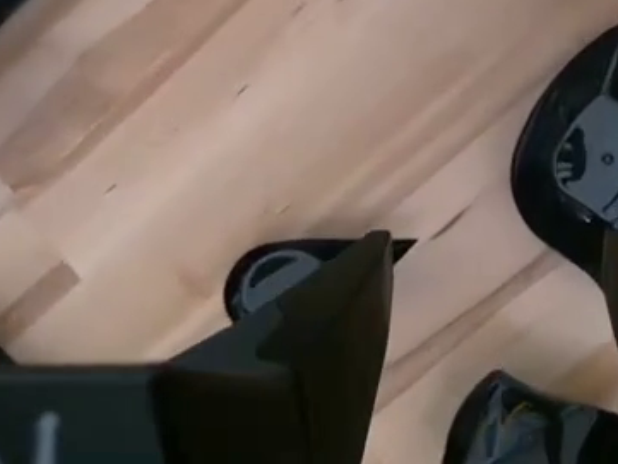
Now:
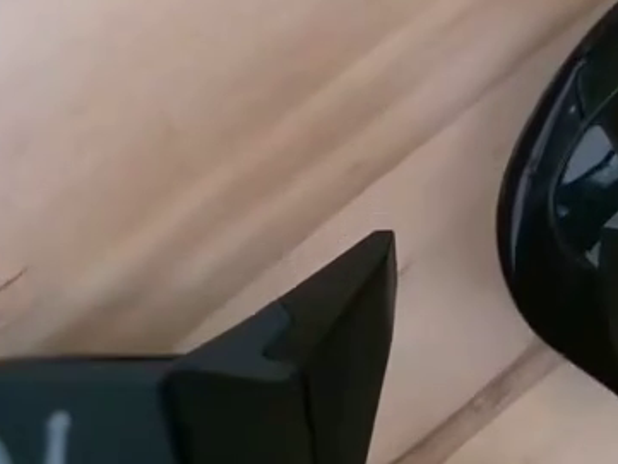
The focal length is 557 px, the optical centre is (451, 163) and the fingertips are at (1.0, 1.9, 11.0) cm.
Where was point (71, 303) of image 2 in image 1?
[311, 219]
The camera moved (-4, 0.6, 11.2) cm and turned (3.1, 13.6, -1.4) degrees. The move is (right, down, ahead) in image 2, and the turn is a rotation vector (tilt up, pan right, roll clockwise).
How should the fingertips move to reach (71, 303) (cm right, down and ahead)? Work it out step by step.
Same point in image 1: (311, 219)
Lens distortion: too large to triangulate
Depth ≈ 12.2 cm
Right of the camera = (x − centre x) × depth / focal length = (71 − 451) × 12.2 / 557 = -8.3 cm
Down from the camera = (y − centre y) × depth / focal length = (303 − 163) × 12.2 / 557 = 3.1 cm
From the fingertips = (right, down, depth) − fingertips = (-8.3, 3.1, 12.2) − (1.0, 1.9, 11.0) = (-9.3, 1.2, 1.2) cm
Between the fingers? no
